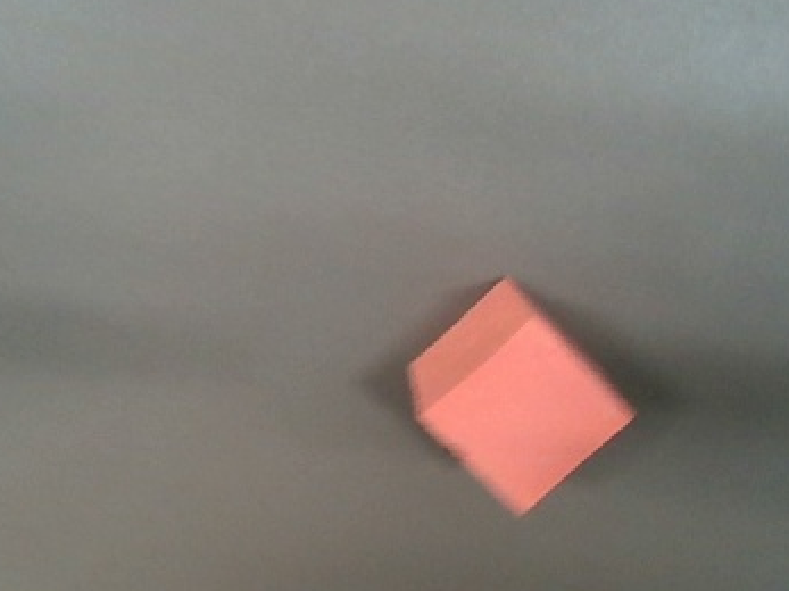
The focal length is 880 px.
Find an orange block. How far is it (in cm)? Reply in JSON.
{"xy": [519, 394], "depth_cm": 33.4}
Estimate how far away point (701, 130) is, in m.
0.363
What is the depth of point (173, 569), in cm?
43.9
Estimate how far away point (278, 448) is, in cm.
41.6
